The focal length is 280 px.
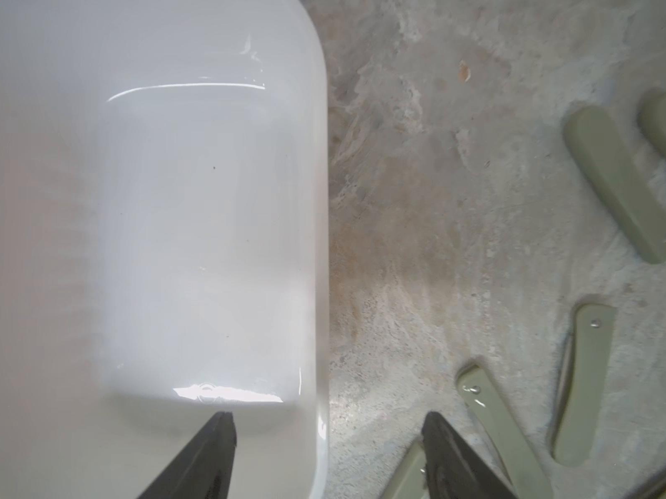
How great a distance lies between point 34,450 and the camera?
142mm

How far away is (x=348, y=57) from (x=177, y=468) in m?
0.205

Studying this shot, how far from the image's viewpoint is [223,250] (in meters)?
0.181

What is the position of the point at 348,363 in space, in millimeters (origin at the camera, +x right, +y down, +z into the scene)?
(10, 72, 185)

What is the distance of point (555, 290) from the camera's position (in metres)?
0.185

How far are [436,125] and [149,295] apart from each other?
213 millimetres

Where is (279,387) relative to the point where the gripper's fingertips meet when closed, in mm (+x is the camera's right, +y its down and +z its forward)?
(-35, 32, 91)

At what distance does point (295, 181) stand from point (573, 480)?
267mm

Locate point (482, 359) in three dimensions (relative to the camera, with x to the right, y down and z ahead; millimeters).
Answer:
(100, 69, 187)

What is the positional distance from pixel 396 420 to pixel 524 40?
0.790ft

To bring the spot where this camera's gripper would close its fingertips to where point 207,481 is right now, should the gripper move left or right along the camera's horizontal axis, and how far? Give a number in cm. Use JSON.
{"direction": "left", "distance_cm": 3.2}

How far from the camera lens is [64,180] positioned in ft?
0.537

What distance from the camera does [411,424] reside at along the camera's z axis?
0.614ft

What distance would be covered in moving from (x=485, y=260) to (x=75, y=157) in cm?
26.3

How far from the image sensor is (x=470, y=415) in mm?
187

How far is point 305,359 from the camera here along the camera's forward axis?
0.603 feet

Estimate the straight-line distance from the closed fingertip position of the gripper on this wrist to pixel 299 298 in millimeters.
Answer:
95

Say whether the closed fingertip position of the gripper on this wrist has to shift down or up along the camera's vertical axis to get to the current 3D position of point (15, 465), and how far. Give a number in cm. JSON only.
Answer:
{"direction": "down", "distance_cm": 4.8}

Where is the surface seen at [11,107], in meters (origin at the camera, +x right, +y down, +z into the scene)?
(-0.159, -0.065, 0.137)

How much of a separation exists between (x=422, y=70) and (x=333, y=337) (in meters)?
0.169

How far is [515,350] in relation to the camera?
0.187 m

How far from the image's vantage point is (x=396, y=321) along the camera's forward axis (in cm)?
18.5
